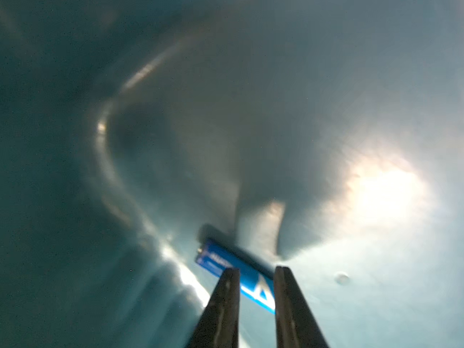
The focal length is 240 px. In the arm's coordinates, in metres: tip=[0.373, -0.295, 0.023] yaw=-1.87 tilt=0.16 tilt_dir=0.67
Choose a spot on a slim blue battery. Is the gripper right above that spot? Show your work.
Slim blue battery: pixel (215, 258)
Spot straight below the gripper: (262, 255)
Offset right in the image ≈ -0.020 m
Offset up in the image ≈ 0.000 m
Image right, in the arm's axes = (cos(yaw), sin(yaw)) = (cos(-1.87), sin(-1.87)) = (-0.295, -0.956)
Image up, in the arm's axes = (-sin(yaw), cos(yaw)) = (0.956, -0.295)
Move = offset right × image right + offset up × image up = -0.020 × (-0.295, -0.956) + 0.000 × (0.956, -0.295) = (0.006, 0.019) m
New position = tip + move = (0.373, -0.295) + (0.006, 0.019) = (0.379, -0.276) m
Distance to move = √(0.006² + 0.019²) = 0.01992 m
Lined up (within 0.02 m)? 0.01992 < 0.02, so yes
